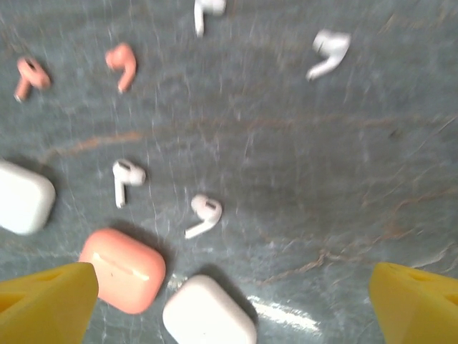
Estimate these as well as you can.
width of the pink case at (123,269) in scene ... 5.9 cm.
